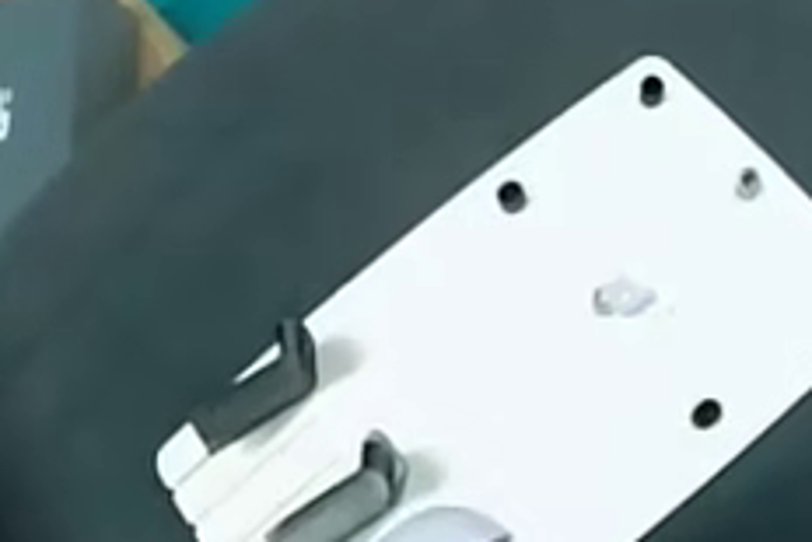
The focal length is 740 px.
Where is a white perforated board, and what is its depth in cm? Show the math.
Position in the image: (540, 340)
Opposite edges: (395, 246), (642, 536)
Span in pixels = √((642 − 395)² + (536 − 246)²) = 381 px
True span ≈ 15.9 cm
Distance from the camera = focal length × true span ÷ span in pixels = 740 × 15.9 ÷ 381 = 30.9 cm
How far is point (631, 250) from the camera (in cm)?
30.0
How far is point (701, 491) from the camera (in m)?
0.287
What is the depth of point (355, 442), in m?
0.299
